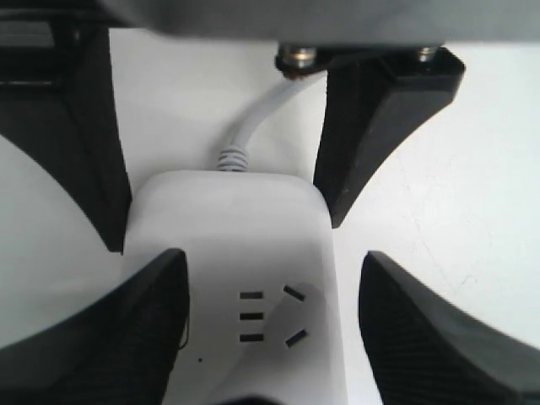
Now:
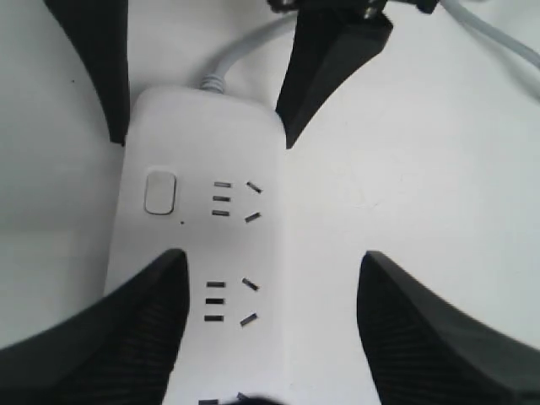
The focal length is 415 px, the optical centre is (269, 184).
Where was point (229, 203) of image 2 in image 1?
[262, 322]
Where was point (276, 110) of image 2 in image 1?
[314, 184]
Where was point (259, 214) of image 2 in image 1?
[305, 332]
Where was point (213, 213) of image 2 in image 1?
[241, 338]
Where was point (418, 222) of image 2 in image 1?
[522, 298]
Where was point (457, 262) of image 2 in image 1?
out of view
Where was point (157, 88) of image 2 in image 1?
[161, 176]
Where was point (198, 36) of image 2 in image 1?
[214, 100]
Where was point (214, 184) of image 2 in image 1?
[240, 296]
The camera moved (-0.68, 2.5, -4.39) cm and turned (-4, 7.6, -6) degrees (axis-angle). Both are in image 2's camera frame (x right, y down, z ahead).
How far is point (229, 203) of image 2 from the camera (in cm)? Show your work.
Same point in image 1: (262, 322)
Lens distortion: small
With the camera's turn undone = (262, 322) rotated by (4, -7.6, 6) degrees = (194, 288)
Parallax in y = 288 - 203 = 85 px
Pixels from centre = 288 - 184 = 104 px
Depth = (focal length · move down - pixels from centre · move ahead) / parallax = (415 · 2.5 - 104 · (-4.39)) / 85 = (1037.5 - (-456.56)) / 85 = 1494.06 / 85 = 17.6 cm
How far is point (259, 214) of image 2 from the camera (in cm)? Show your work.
Same point in image 1: (305, 332)
Lens distortion: small
With the camera's turn undone = (305, 332) rotated by (4, -7.6, 6) degrees = (236, 300)
Parallax in y = 300 - 214 = 86 px
Pixels from centre = 300 - 184 = 116 px
Depth = (focal length · move down - pixels from centre · move ahead) / parallax = (415 · 2.5 - 116 · (-4.39)) / 86 = (1037.5 - (-509.24)) / 86 = 1546.74 / 86 = 18.0 cm
